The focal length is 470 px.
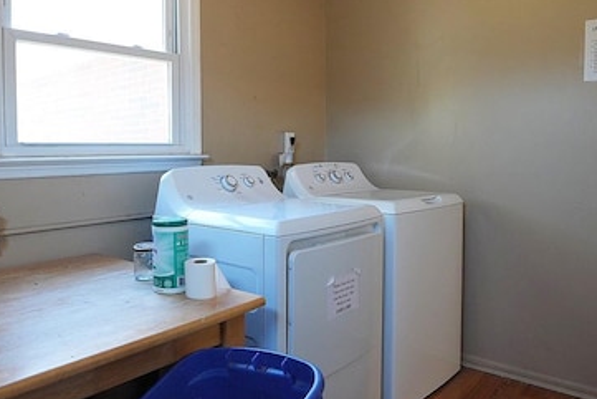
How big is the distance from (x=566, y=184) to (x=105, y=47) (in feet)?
6.88

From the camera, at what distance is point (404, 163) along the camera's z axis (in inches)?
106

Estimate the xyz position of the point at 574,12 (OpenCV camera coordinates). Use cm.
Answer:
(119, -83, 221)

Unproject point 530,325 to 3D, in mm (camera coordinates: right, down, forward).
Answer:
(1052, 571, 2452)

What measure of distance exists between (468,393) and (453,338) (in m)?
0.24

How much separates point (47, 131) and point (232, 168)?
2.53 ft

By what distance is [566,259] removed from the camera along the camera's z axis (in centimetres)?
235

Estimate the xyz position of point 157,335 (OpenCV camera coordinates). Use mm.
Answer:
(-321, 302, 1054)

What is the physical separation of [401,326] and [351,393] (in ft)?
1.17

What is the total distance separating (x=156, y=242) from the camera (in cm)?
135

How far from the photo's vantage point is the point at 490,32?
2395mm

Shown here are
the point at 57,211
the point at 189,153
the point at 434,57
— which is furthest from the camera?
the point at 434,57

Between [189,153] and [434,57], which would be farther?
[434,57]

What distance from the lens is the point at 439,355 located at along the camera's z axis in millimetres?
2347

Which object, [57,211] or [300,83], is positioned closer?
[57,211]

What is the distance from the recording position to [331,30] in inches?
114

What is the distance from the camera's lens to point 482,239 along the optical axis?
8.26 feet

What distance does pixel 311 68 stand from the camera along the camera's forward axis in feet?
9.34

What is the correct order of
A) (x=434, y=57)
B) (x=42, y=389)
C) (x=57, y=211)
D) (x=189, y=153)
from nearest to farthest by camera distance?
(x=42, y=389)
(x=57, y=211)
(x=189, y=153)
(x=434, y=57)

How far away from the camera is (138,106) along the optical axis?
76.5 inches

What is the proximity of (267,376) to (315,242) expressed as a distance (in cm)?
60

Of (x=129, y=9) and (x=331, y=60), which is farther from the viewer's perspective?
(x=331, y=60)

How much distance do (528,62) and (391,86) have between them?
66cm
